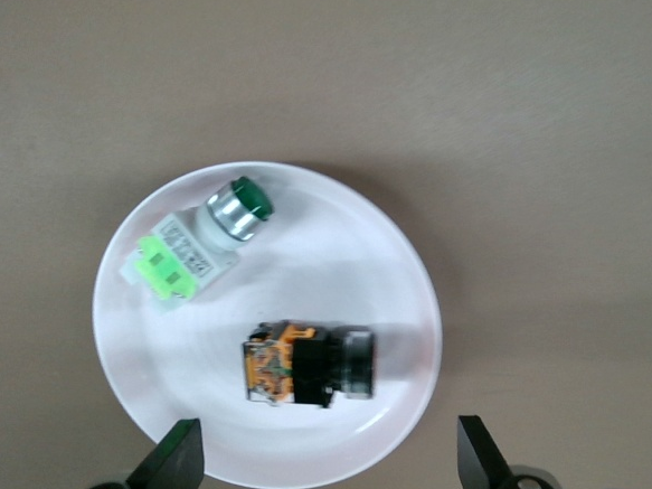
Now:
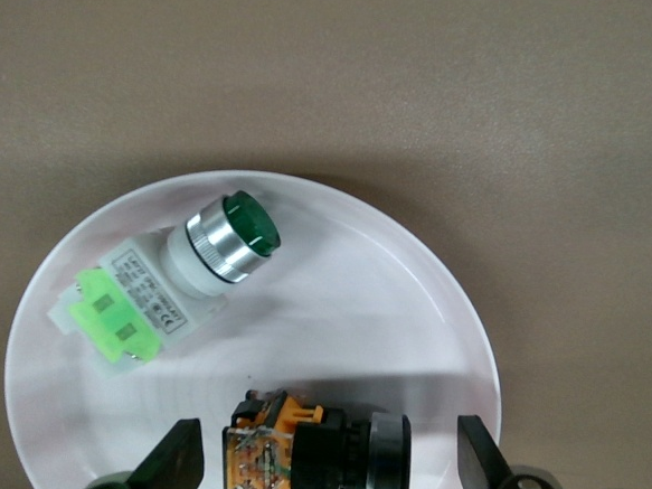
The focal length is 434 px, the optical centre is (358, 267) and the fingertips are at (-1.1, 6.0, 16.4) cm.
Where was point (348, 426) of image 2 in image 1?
[331, 340]
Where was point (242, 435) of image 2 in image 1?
[256, 346]
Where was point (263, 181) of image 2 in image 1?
[259, 169]
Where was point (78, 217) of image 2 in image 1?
[135, 203]
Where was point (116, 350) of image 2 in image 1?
[167, 291]
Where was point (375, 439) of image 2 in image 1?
[350, 348]
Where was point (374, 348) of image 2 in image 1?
[349, 286]
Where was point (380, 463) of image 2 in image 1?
[354, 363]
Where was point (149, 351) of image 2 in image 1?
[189, 291]
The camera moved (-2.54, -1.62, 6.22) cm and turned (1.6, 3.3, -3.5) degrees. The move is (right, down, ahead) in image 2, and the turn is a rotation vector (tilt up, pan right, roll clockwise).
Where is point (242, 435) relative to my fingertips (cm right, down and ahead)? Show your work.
In image 1: (256, 346)
Lens distortion: small
With the camera's turn undone = (256, 346) rotated by (-1.6, -3.3, 3.5) degrees = (223, 353)
Shift in y = 353 - 435 = -82 px
Pixels from centre = 353 - 267 = 86 px
Depth = (focal length * move down - pixels from centre * move ahead) / shift = (434 * (-1.62) - 86 * 6.22) / (-82) = (-703.08 - 534.92) / (-82) = -1238 / (-82) = 15.1 cm
Right of the camera = (x - centre x) * depth / focal length = (242 - 358) * 15.1 / 434 = -4.0 cm
Down from the camera = (y - centre y) * depth / focal length = (435 - 267) * 15.1 / 434 = 5.8 cm
From the fingertips = (right, down, depth) - fingertips = (-4.0, 5.8, 15.1) - (-1.1, 6.0, 16.4) = (-2.9, -0.2, -1.3) cm
Between the fingers? maybe
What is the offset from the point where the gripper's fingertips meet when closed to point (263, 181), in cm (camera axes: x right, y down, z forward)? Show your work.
In image 1: (259, 169)
Lens distortion: small
With the camera's turn undone = (259, 169) rotated by (-1.6, -3.3, 3.5) degrees = (239, 174)
Shift in x = 239 - 263 = -24 px
Pixels from centre = 239 - 358 = -119 px
Depth = (focal length * move right - pixels from centre * move ahead) / shift = (434 * (-2.54) - (-119) * 6.22) / (-24) = (-1102.36 - (-740.18)) / (-24) = -362.18 / (-24) = 15.1 cm
Right of the camera = (x - centre x) * depth / focal length = (263 - 358) * 15.1 / 434 = -3.3 cm
Down from the camera = (y - centre y) * depth / focal length = (181 - 267) * 15.1 / 434 = -3.0 cm
From the fingertips = (right, down, depth) - fingertips = (-3.3, -3.0, 15.1) - (-1.1, 6.0, 16.4) = (-2.2, -9.0, -1.3) cm
Between the fingers? no
